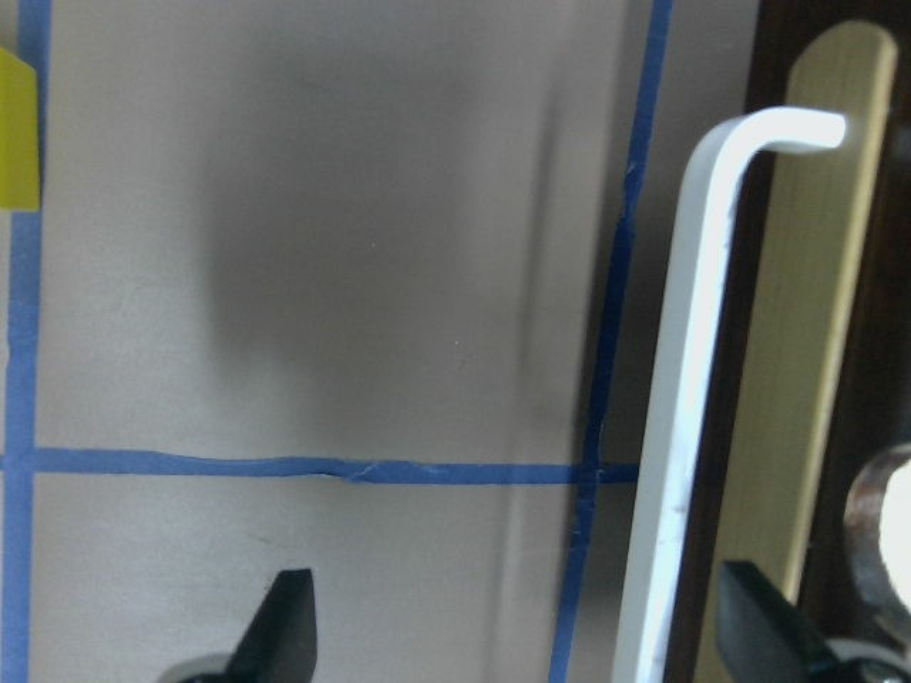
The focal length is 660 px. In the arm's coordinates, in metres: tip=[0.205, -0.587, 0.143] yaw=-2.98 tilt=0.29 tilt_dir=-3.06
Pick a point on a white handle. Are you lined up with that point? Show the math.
White handle: pixel (783, 128)
Spot straight below the gripper: (401, 434)
Offset right in the picture: about 0.082 m
Offset up in the picture: about 0.110 m
Picture right, in the arm's axes = (cos(yaw), sin(yaw)) = (cos(-2.98), sin(-2.98)) = (-0.987, -0.161)
Picture up, in the arm's axes = (-sin(yaw), cos(yaw)) = (0.161, -0.987)
Move = offset right * picture right + offset up * picture up = 0.082 * (-0.987, -0.161) + 0.110 * (0.161, -0.987) = (-0.063, -0.122) m
Goal = tip + move = (0.205, -0.587) + (-0.063, -0.122) = (0.142, -0.709) m
Distance to move = sqrt((-0.063)^2 + (-0.122)^2) = 0.137 m
Lined up (within 0.02 m)? 0.137 >= 0.02, so no
